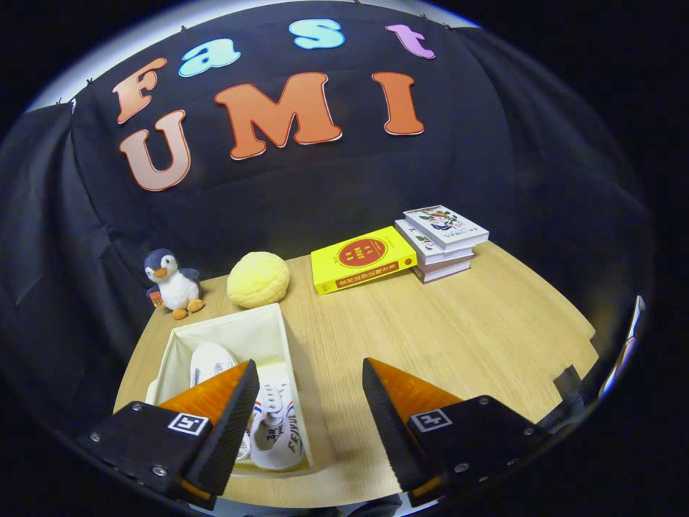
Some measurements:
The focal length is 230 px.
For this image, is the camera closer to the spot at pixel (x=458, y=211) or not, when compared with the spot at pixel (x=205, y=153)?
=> No.
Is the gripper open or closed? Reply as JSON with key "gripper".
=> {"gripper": "open"}
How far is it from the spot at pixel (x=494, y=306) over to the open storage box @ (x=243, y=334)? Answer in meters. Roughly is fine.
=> 0.50 meters.
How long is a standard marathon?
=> A standard marathon is about 42.2 kilometres long.
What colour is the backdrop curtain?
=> The backdrop curtain is black.
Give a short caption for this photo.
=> Robot gripper over a tabletop scene
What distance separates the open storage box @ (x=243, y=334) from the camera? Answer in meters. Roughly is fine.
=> 0.31 meters.
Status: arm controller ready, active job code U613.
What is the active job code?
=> The active job code is U613.
